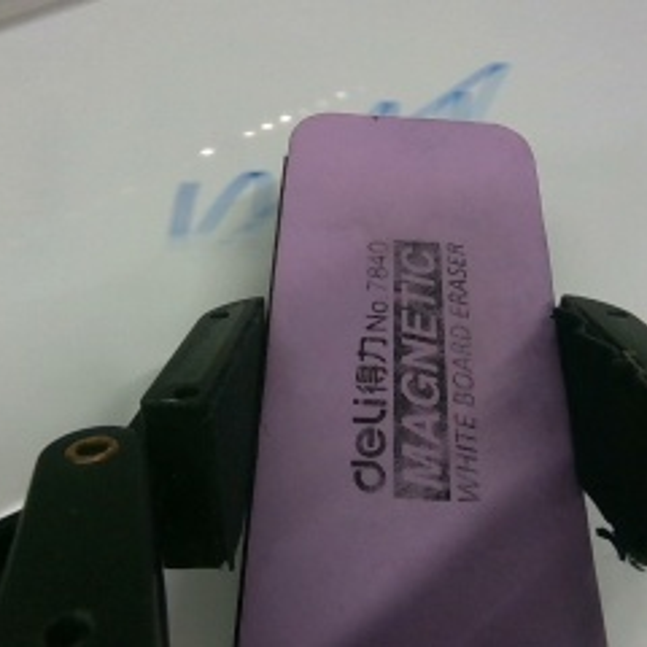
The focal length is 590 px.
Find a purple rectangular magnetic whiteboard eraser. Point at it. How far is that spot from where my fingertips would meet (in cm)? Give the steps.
Where the fingertips would meet: pixel (405, 362), depth ≈ 11.4 cm
Purple rectangular magnetic whiteboard eraser: pixel (421, 535), depth ≈ 7.7 cm
Forward = object depth - fingertip depth = 7.7 - 11.4 = -3.7 cm
Right of the fingertips ≈ -0.1 cm
Down from the fingertips ≈ 2.0 cm
Distance = √(forward² + right² + down²) = √((-3.7)² + (-0.1)² + 2.0²) = 4.2 cm
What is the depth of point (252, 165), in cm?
15.3
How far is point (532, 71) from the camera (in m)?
0.176
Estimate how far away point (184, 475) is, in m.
0.070
